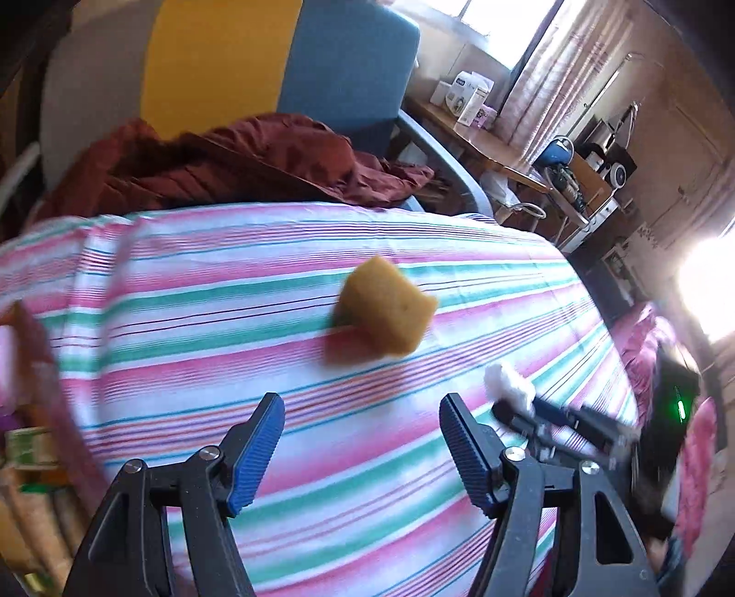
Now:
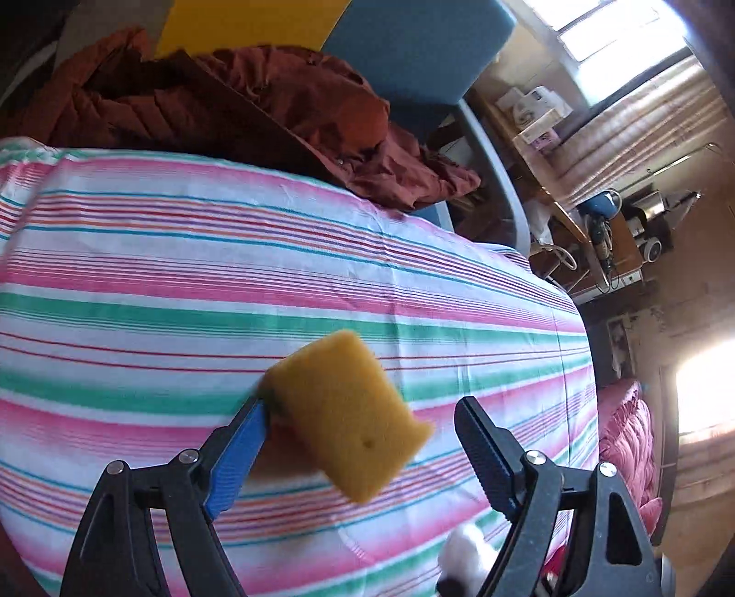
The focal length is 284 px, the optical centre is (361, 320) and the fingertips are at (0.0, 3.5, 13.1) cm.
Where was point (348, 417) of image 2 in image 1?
[389, 298]
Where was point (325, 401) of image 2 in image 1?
[375, 293]
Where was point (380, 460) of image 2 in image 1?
[414, 316]
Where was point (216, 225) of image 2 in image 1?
[276, 236]
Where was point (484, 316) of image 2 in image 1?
[463, 256]
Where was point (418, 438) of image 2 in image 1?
[433, 303]
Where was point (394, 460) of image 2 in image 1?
[422, 316]
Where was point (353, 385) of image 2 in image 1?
[387, 282]
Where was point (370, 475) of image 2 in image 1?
[412, 325]
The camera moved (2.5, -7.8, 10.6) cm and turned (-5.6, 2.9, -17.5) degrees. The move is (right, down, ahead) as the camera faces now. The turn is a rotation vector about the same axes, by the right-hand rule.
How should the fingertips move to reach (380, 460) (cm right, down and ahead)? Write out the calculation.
Match in image 1: (414, 316)
Lens distortion: too large to triangulate
Depth by eye ≈ 12.1 cm
Right of the camera ≈ 0.9 cm
Down from the camera ≈ 6.5 cm
Offset = (right, down, depth) − fingertips = (0.9, 6.5, 12.1) − (0.0, 3.5, 13.1) = (0.9, 3.0, -1.0) cm
Would the fingertips close on that exact spot? no
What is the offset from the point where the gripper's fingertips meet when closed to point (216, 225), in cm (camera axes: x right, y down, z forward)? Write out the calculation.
Match in image 1: (276, 236)
Lens distortion: too large to triangulate
Depth by eye ≈ 15.5 cm
Right of the camera ≈ -9.2 cm
Down from the camera ≈ -6.0 cm
Offset = (right, down, depth) − fingertips = (-9.2, -6.0, 15.5) − (0.0, 3.5, 13.1) = (-9.2, -9.5, 2.4) cm
Would the fingertips close on that exact spot? no
